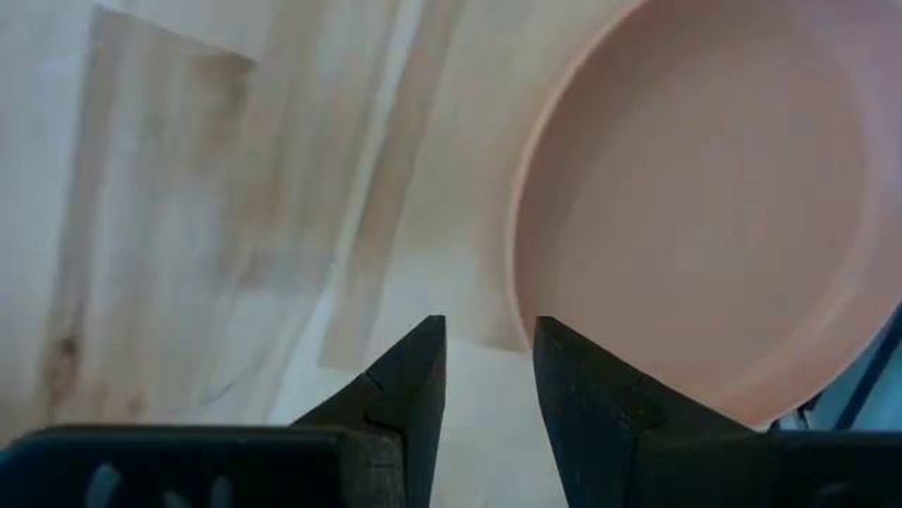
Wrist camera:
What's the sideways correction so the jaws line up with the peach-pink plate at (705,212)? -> 9.7 cm to the right
